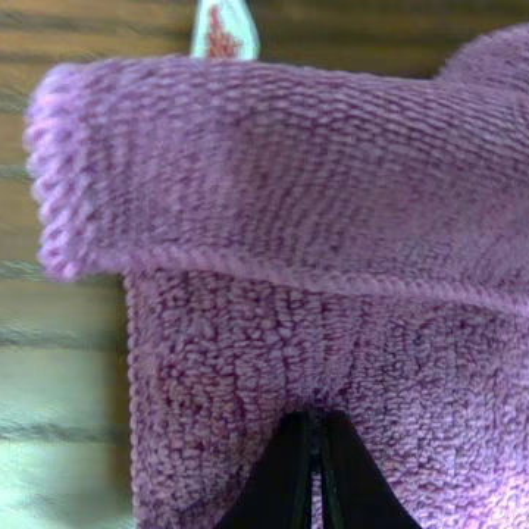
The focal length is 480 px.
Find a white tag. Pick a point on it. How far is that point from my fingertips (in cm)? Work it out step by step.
Where the fingertips would meet: at (303, 434), depth ≈ 9.5 cm
White tag: at (224, 27), depth ≈ 8.4 cm
Forward = object depth - fingertip depth = 8.4 - 9.5 = -1.1 cm
Right of the fingertips ≈ -1.4 cm
Down from the fingertips ≈ -7.6 cm
Distance = √(forward² + right² + down²) = √((-1.1)² + (-1.4)² + (-7.6)²) = 7.8 cm
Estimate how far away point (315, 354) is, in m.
0.09
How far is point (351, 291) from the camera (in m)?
0.09
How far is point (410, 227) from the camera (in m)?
0.08
